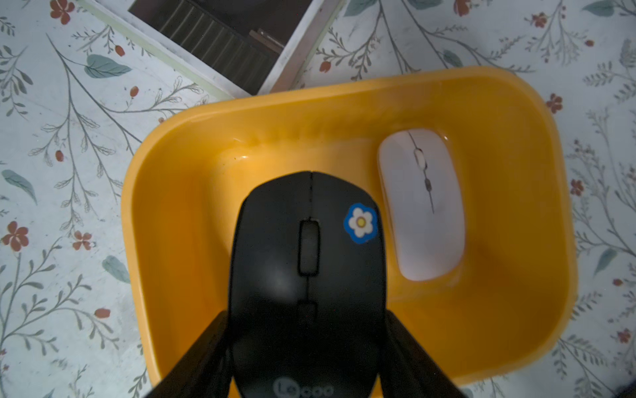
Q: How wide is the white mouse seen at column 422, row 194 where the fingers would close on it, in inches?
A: roughly 2.2 in
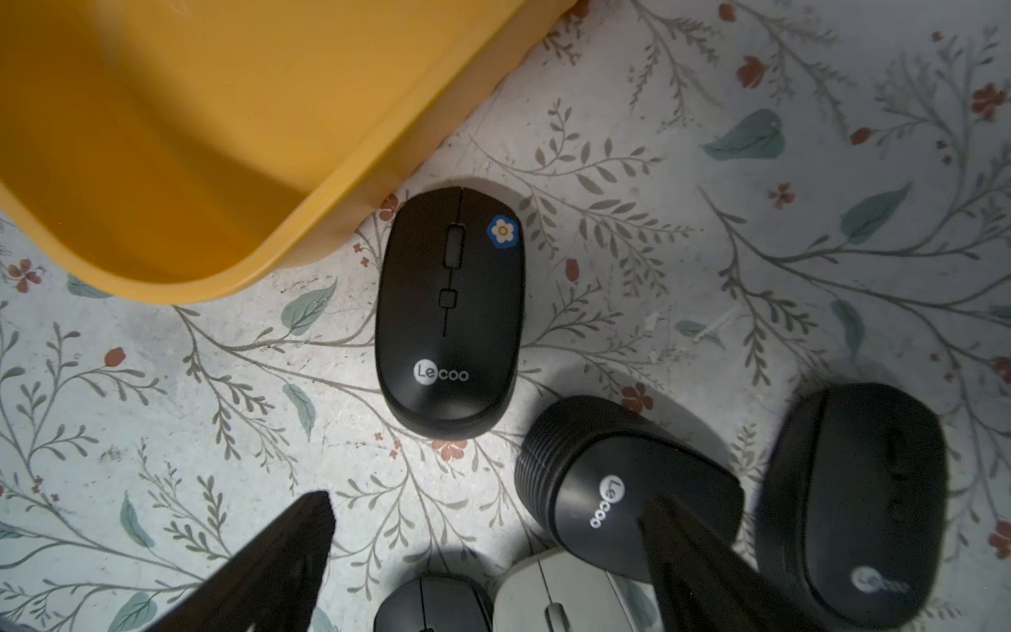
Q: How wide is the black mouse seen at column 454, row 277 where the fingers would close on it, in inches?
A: roughly 2.2 in
